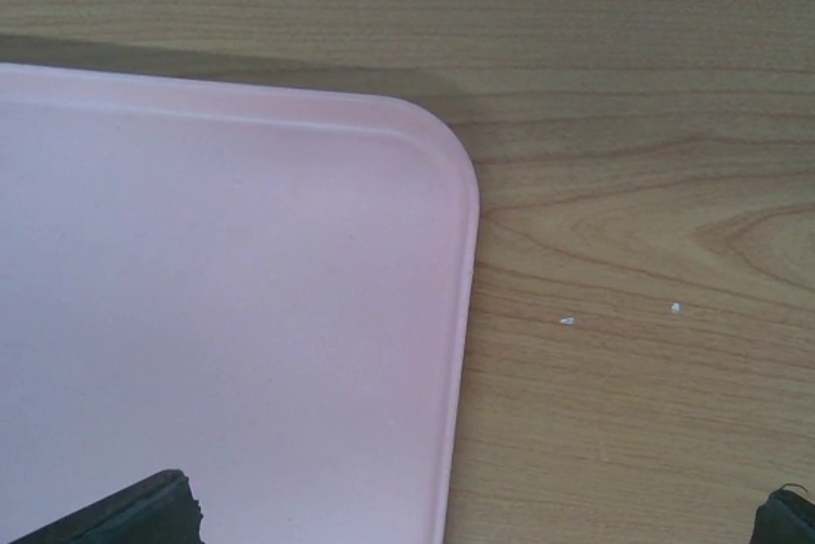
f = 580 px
Q1. Robot, how far are your fingertips from the plain pink rounded tray near (238, 260)?
[A] 28.1 centimetres [B] 57.6 centimetres [C] 6.7 centimetres [D] 13.7 centimetres
A1. [D]

